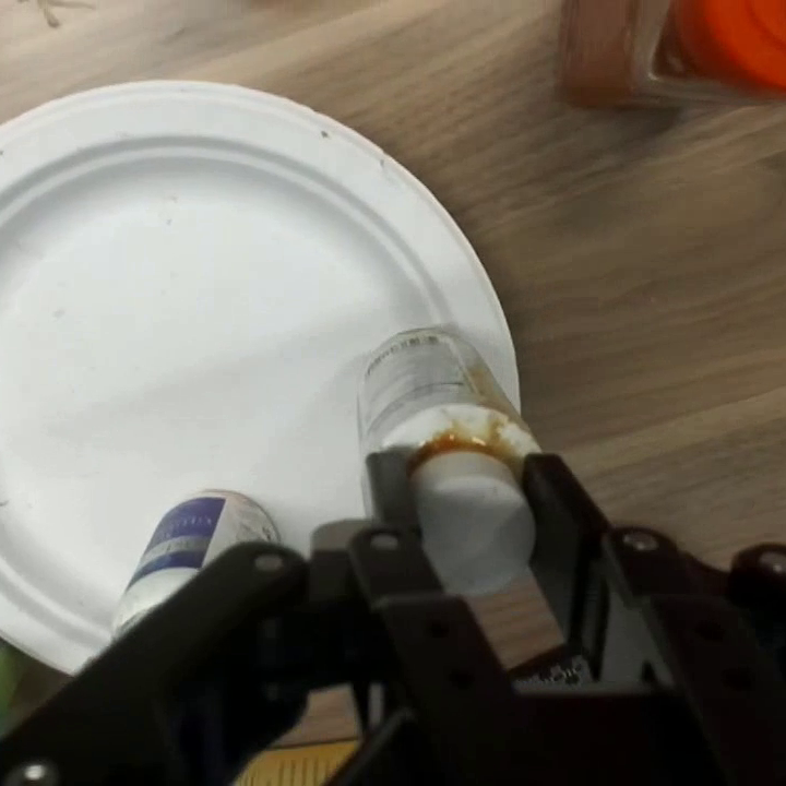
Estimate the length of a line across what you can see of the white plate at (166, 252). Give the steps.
Actual span ≈ 14.8 cm
Edge pixels: (11, 121), (260, 502)
Span in pixels = √((260 − 11)² + (502 − 121)²) = 455 px
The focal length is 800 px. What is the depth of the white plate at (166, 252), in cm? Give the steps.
Depth = focal length × actual span / span in pixels = 800 × 14.8 / 455 = 26.0 cm
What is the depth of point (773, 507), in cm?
28.8
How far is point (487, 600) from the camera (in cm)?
30.5
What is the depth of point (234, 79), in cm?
25.0
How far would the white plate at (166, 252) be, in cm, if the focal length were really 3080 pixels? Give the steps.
Depth = focal length × actual span / span in pixels = 3080 × 14.8 / 455 = 100.2 cm
